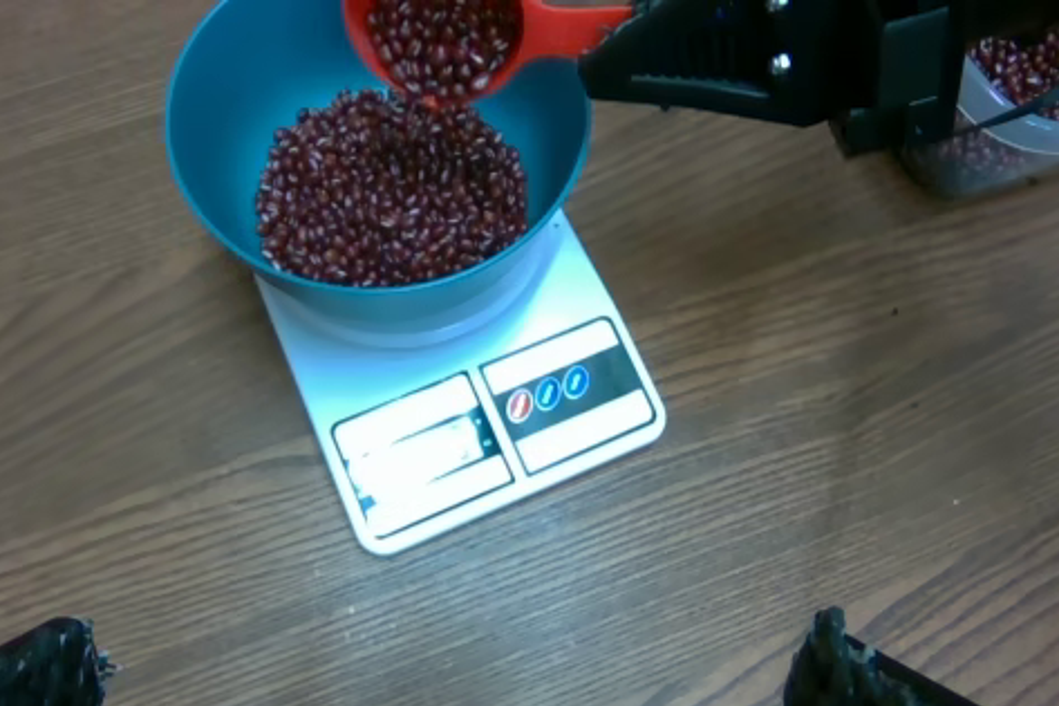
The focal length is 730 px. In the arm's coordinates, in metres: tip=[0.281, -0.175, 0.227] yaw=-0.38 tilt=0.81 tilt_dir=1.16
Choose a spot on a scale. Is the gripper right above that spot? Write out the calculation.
Scale: pixel (498, 426)
Spot straight below the gripper: (434, 672)
Offset right in the picture ~ 0.026 m
Offset up in the picture ~ 0.104 m
Picture right, in the arm's axes = (cos(yaw), sin(yaw)) = (cos(-0.38), sin(-0.38)) = (0.929, -0.371)
Picture up, in the arm's axes = (-sin(yaw), cos(yaw)) = (0.371, 0.929)
Move = offset right * picture right + offset up * picture up = 0.026 * (0.929, -0.371) + 0.104 * (0.371, 0.929) = (0.063, 0.087) m
Target = tip + move = (0.281, -0.175) + (0.063, 0.087) = (0.344, -0.088) m
Length of the move = sqrt(0.063**2 + 0.087**2) = 0.107 m
Lined up (within 0.02 m)? 0.107 >= 0.02, so no
